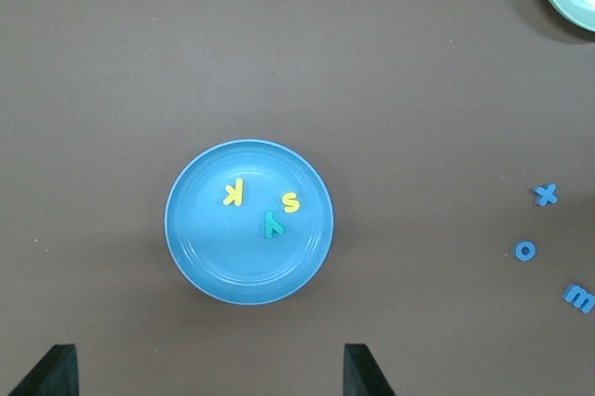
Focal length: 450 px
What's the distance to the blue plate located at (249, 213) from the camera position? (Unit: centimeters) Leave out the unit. 54.5
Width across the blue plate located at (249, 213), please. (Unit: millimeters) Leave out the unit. 196
